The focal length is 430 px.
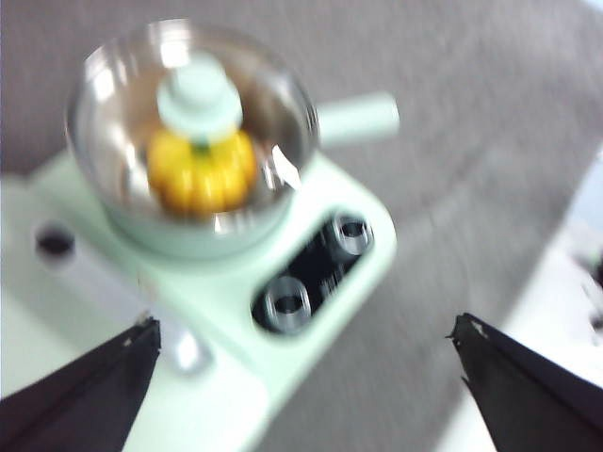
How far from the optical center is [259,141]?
1.057 feet

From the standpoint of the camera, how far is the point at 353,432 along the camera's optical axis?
0.365 m

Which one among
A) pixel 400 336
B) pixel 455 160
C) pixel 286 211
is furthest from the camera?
pixel 455 160

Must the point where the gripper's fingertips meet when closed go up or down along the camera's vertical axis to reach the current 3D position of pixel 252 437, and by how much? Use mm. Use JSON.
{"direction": "down", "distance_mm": 105}

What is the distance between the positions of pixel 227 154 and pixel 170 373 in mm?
151

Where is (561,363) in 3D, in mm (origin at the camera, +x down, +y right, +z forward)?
(136, 250, 426)

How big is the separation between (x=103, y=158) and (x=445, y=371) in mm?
338

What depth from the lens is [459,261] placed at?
44.7 centimetres

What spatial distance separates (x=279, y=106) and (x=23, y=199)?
185 millimetres

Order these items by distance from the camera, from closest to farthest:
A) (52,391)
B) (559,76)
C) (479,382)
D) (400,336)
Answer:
(52,391) → (479,382) → (400,336) → (559,76)

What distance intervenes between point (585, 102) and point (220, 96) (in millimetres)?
545

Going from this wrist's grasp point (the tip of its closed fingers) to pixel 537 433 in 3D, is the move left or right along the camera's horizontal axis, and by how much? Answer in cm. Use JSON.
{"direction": "right", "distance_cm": 4.4}

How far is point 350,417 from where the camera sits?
0.369 m

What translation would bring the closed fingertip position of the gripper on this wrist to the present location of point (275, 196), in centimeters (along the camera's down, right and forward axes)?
(-4.9, -2.2, 14.8)

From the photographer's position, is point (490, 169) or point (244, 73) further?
point (490, 169)

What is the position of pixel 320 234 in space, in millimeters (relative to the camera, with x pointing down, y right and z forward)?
(6, 10, 361)

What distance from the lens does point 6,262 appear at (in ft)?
0.906

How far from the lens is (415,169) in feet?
1.572

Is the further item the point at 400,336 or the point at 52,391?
the point at 400,336

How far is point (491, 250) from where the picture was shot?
18.09 inches

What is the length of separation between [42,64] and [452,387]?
0.507 meters

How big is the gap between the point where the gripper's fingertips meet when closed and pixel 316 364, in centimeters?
27.2

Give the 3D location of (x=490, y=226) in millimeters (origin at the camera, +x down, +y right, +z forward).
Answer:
(0, 200, 472)

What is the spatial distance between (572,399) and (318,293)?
268 mm

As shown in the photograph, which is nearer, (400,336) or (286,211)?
(286,211)

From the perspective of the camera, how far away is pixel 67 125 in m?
0.256

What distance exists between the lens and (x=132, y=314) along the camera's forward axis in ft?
0.804
